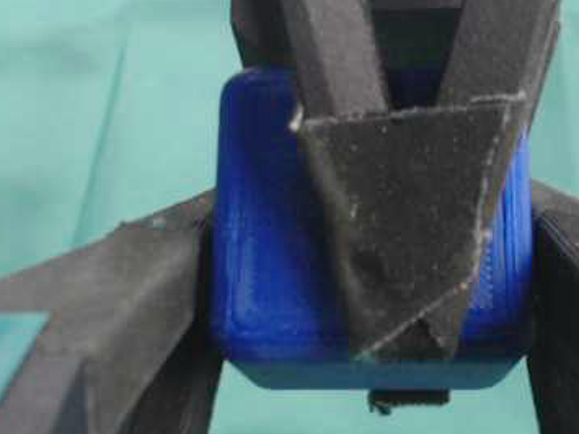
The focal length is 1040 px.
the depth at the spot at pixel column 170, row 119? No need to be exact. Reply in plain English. Looks like 523 millimeters.
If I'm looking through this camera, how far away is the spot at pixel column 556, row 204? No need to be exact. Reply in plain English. 152 millimeters.
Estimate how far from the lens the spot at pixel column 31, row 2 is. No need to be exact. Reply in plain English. Approximately 574 millimeters.
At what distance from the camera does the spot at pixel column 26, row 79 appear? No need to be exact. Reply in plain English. Maybe 543 millimeters.
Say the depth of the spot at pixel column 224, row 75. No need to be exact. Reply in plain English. The camera is 537 millimeters from the spot at pixel column 224, row 75.
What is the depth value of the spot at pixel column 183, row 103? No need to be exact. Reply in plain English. Looks like 529 millimeters.
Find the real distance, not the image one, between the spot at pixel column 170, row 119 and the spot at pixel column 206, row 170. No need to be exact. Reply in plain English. Close to 38 millimeters.
